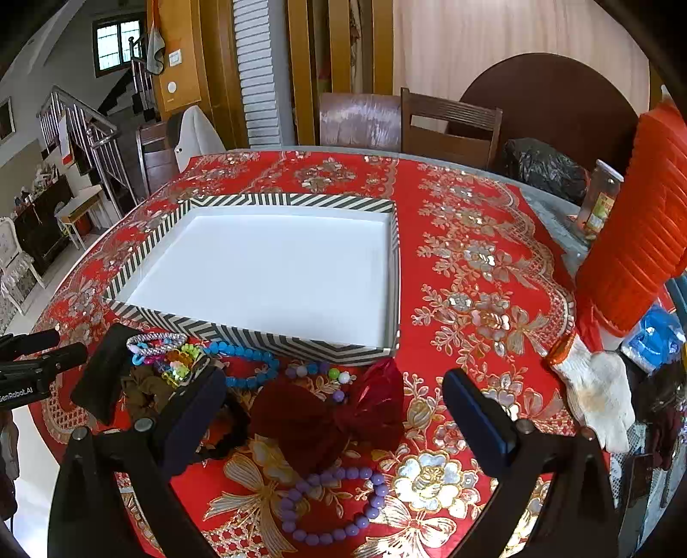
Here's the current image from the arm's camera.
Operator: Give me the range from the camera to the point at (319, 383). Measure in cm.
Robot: 20 cm
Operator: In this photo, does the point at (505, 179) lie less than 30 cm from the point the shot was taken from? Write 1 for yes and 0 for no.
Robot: 0
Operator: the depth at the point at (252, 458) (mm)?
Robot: 160 mm
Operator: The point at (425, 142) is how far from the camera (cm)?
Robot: 79 cm
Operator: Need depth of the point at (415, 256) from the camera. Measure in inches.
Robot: 12 in
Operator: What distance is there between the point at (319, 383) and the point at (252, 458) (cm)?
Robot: 8 cm
